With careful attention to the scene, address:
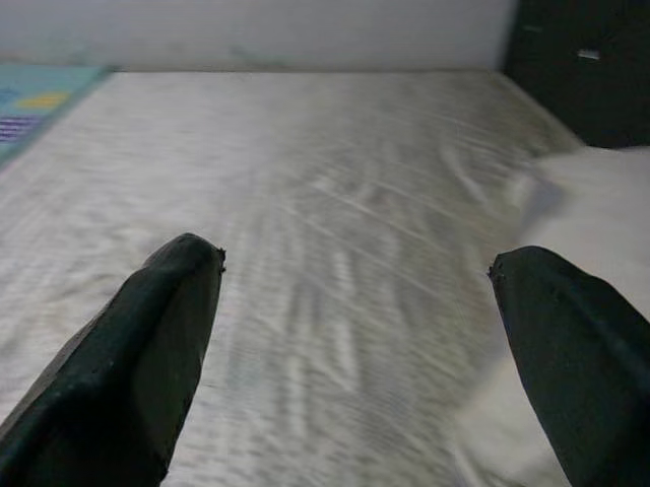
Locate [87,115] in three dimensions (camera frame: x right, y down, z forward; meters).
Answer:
(-0.572, -0.310, 1.018)

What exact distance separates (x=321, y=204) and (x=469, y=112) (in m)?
0.55

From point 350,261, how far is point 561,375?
539 mm

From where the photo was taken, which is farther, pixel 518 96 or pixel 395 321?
pixel 518 96

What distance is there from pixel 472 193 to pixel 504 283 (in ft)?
2.32

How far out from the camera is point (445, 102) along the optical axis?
1.08 meters

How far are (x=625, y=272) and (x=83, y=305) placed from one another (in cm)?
62.4

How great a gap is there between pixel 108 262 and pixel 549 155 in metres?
0.86

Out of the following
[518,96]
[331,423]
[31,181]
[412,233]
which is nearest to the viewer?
[331,423]

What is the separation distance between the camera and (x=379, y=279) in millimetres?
588

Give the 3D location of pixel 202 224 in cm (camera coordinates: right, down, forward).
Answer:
(-19.5, -2.7, 68.3)

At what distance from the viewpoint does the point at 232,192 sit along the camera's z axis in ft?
2.49

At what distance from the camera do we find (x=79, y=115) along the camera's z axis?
1.02m

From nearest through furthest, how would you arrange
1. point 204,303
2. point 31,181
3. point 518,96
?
1. point 204,303
2. point 31,181
3. point 518,96

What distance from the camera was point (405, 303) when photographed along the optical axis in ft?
1.81

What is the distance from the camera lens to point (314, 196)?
75.0 cm

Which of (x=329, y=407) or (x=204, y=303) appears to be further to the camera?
(x=329, y=407)

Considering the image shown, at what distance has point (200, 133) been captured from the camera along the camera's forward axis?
37.07 inches

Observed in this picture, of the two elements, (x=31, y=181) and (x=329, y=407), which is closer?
(x=329, y=407)

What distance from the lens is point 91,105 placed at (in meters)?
1.07

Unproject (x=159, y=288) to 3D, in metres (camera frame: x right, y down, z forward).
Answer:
(-0.028, 0.008, 0.071)

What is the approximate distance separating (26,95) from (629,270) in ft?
4.38

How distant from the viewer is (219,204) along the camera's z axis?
72.9cm
